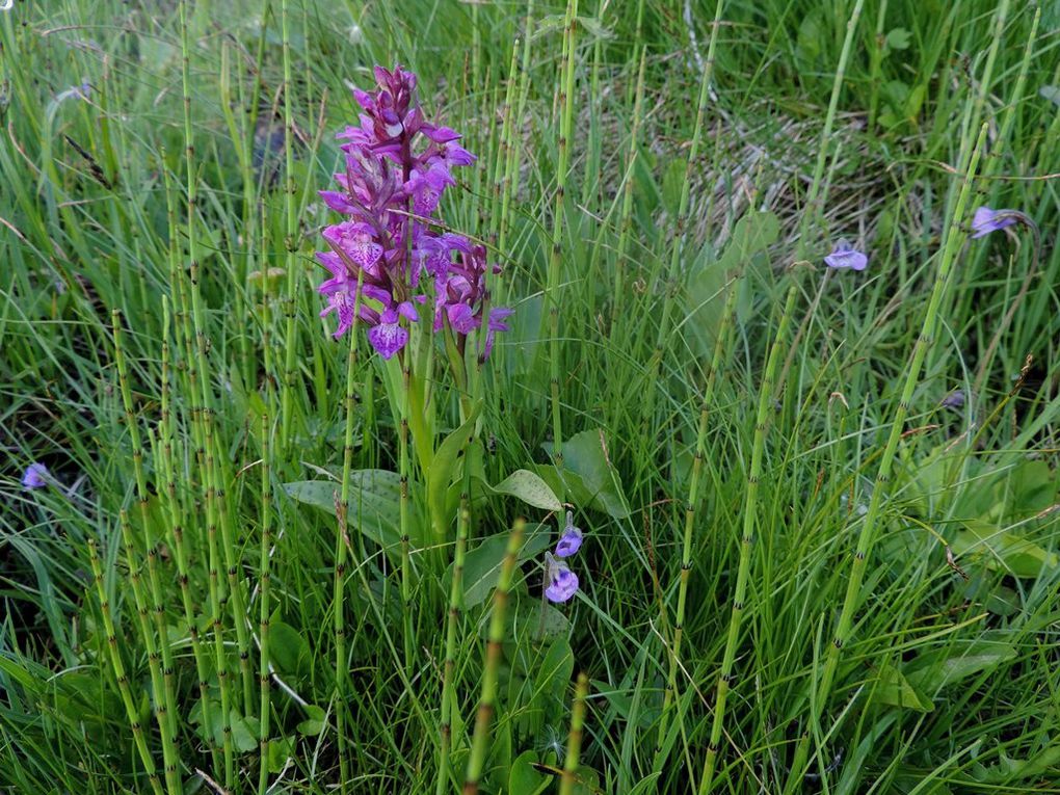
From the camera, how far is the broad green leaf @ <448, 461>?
44.5 cm
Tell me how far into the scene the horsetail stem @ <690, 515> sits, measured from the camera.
39.2 cm
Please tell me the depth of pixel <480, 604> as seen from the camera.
46.2 cm
